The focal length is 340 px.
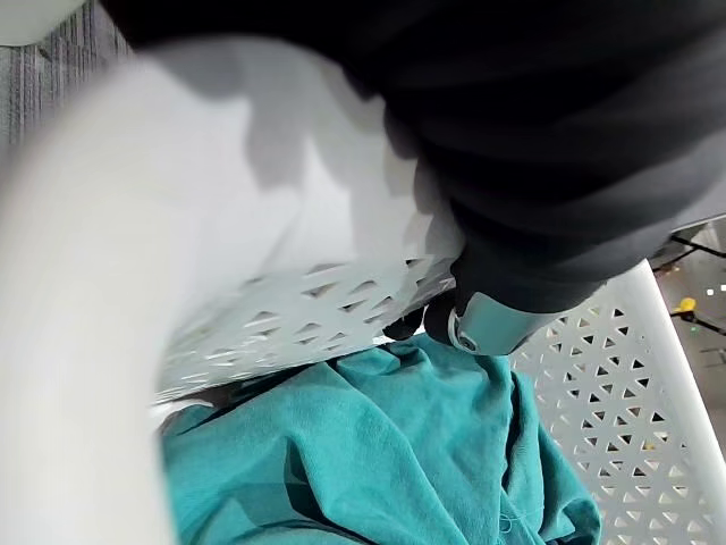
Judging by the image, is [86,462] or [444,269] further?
[444,269]

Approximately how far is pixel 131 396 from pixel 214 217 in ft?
0.083

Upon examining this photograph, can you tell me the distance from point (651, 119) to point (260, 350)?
9.1cm

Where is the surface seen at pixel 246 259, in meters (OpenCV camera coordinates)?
(-0.018, -0.004, 0.050)

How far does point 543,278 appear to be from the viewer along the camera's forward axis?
2.49 inches

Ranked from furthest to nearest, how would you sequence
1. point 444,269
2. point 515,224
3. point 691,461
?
point 691,461 → point 444,269 → point 515,224

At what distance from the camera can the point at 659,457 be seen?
190 millimetres

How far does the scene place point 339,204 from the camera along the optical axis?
0.180ft

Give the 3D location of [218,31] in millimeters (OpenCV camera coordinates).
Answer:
(-21, -34, 47)

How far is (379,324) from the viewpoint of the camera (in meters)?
0.106

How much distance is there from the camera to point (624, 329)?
0.646 feet

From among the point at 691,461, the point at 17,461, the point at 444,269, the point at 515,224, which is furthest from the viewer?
the point at 691,461

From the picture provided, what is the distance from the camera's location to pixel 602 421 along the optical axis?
0.673 ft

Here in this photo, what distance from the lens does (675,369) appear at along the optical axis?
18.4cm

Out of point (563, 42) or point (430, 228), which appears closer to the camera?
point (563, 42)

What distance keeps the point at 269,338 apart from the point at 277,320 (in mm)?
14

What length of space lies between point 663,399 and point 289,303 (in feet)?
0.730

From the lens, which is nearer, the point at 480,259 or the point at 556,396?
the point at 480,259

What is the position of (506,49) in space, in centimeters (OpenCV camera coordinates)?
(1.6, -2.8, 4.1)

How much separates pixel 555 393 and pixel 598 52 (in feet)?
0.730

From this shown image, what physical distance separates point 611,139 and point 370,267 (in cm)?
4.0

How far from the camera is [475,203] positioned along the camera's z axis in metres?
0.059

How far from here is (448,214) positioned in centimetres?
6.7
